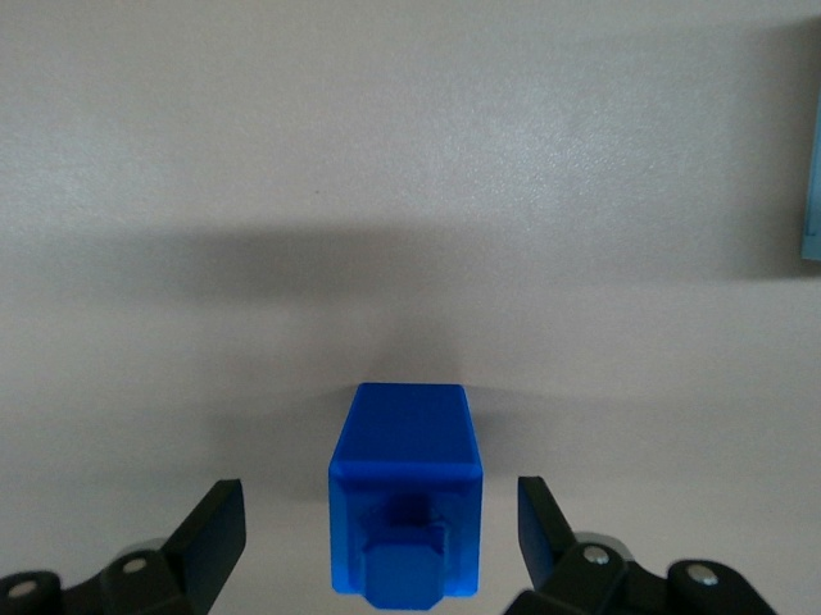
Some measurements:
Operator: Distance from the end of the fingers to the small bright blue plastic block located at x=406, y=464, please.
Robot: 1.3 cm
